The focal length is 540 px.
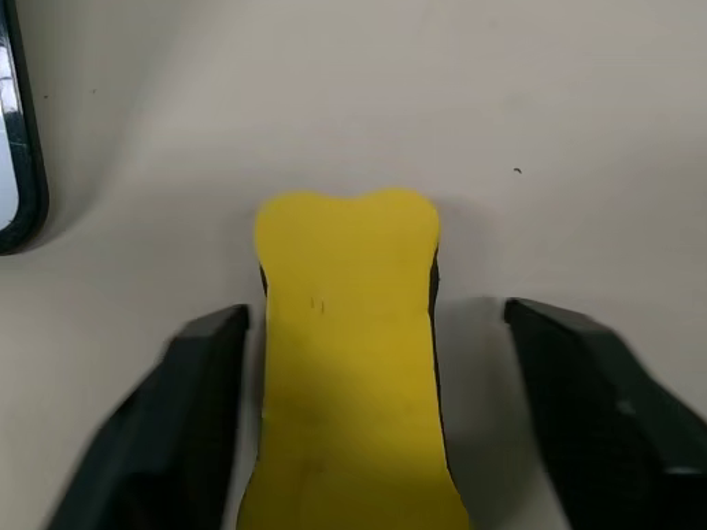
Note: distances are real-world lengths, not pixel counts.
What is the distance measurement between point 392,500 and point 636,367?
0.130 ft

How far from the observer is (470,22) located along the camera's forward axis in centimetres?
12.1

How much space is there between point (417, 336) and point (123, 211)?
0.064 m

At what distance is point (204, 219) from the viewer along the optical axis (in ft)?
0.361

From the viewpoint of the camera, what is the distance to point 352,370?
8.8cm

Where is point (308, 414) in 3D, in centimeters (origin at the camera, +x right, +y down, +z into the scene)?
(-0.7, 2.4, 8.6)

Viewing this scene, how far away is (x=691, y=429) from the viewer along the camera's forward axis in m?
0.069

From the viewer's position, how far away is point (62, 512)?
0.193 feet

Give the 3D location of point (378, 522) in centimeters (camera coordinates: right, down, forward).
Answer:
(0.4, 3.8, 8.0)

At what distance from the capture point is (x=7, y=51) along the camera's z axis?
96 millimetres

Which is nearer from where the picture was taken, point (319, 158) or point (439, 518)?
point (439, 518)

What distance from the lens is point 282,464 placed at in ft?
0.273

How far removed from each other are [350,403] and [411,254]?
0.093ft

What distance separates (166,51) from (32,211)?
0.144ft

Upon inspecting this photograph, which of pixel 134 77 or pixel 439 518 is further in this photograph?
pixel 134 77

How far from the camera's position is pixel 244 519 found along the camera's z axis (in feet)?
0.261

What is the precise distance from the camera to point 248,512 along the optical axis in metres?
0.080

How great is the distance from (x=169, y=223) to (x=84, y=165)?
0.022m

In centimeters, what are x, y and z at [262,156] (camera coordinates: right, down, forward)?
(-1.9, -2.3, 11.3)

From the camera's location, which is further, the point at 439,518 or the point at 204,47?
the point at 204,47

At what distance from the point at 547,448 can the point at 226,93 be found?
0.094 m
